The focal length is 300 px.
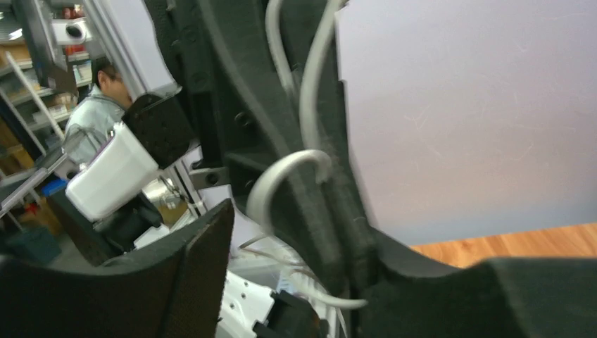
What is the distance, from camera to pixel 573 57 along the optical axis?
1.511ft

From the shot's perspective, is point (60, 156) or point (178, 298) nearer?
point (178, 298)

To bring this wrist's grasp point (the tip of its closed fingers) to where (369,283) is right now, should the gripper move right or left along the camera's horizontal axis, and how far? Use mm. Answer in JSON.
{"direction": "right", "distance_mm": 25}

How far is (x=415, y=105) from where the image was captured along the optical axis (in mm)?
535

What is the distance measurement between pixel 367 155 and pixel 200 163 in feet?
1.590

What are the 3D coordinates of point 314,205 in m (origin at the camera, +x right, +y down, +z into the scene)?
(0.005, 0.010, 0.079)

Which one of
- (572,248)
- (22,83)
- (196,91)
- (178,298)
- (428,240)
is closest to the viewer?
(178,298)

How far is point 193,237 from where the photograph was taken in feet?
0.311

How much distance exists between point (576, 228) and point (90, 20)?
0.942m

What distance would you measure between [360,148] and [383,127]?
2.39 inches

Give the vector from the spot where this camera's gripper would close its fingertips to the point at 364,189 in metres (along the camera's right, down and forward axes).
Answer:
(0.148, 0.027, 0.481)

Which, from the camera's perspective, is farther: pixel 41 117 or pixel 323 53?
pixel 41 117

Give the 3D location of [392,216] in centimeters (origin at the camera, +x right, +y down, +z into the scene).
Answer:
(20.6, 10.5, 64.3)

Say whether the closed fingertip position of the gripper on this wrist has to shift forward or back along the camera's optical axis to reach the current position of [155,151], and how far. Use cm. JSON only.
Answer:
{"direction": "forward", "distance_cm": 10.8}

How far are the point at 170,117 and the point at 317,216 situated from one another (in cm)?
18.6

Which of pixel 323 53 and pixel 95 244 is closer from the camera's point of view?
pixel 323 53

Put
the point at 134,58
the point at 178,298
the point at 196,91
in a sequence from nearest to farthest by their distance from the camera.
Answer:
the point at 178,298 < the point at 196,91 < the point at 134,58

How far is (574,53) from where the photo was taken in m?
0.459

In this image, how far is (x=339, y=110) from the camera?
0.324 ft

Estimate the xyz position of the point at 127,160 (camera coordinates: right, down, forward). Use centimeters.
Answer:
(-16.2, -0.7, 28.9)

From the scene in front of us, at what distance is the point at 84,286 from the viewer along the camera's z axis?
0.045 meters

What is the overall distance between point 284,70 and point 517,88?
21.53 inches

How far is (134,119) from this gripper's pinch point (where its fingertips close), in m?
0.170

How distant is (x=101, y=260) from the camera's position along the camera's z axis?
1.216ft

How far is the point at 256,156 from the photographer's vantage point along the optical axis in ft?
0.395

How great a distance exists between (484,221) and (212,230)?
0.649m

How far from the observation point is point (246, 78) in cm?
9.9
